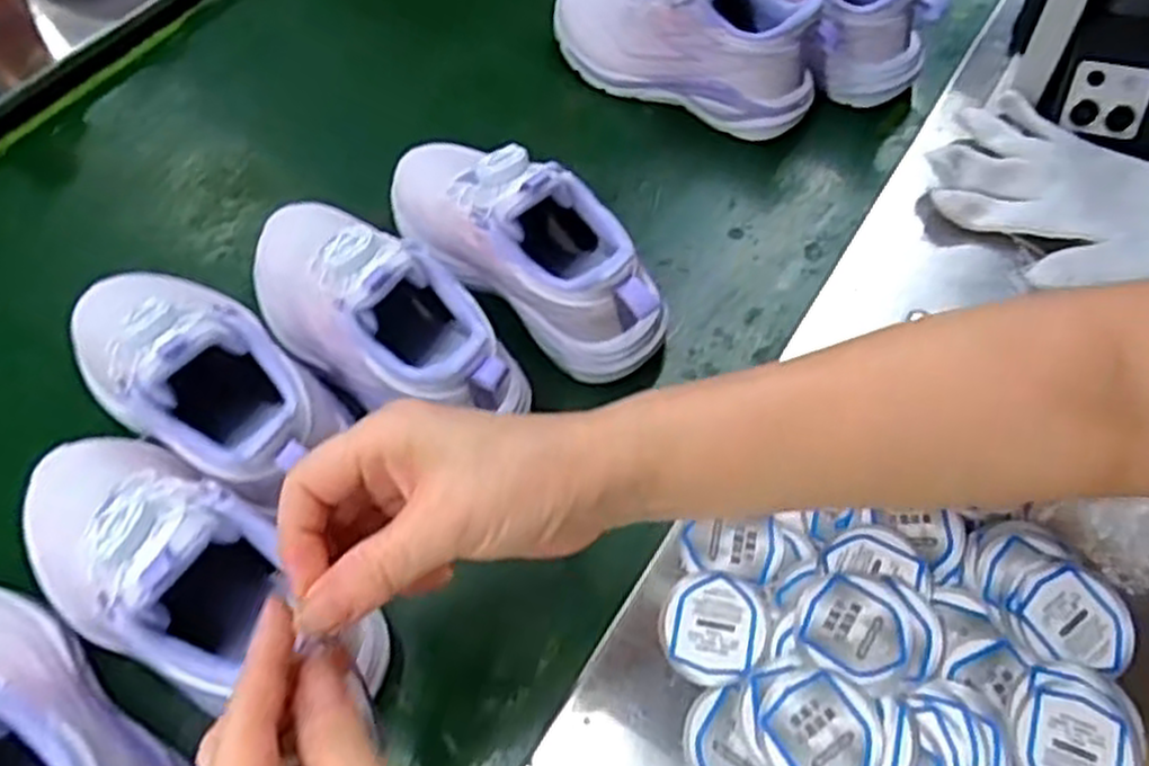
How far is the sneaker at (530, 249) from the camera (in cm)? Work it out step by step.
Edge pixels: (418, 147), (660, 352)
True span parallel to the image plane ≈ 18.4 cm
Span in the image = √((660 - 418)² + (352 - 147)²) = 317 px
Focal length ≈ 860 px
Depth = focal length · true span / span in the image = 860 · 18.4 / 317 = 49.9 cm
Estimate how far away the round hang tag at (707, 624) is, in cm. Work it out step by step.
Edge pixels: (708, 575), (708, 688)
True span parallel to the image plane ≈ 5.1 cm
Span in the image = 688 - 575 = 113 px
Depth = focal length · true span / span in the image = 860 · 5.1 / 113 = 38.8 cm
